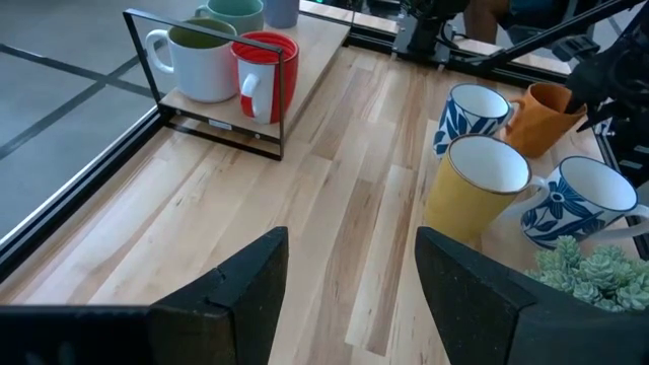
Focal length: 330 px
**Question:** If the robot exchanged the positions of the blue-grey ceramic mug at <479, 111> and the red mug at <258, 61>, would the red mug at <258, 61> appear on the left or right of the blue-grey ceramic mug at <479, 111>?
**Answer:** right

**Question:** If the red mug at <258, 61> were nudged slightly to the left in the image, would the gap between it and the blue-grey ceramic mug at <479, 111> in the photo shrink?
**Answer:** no

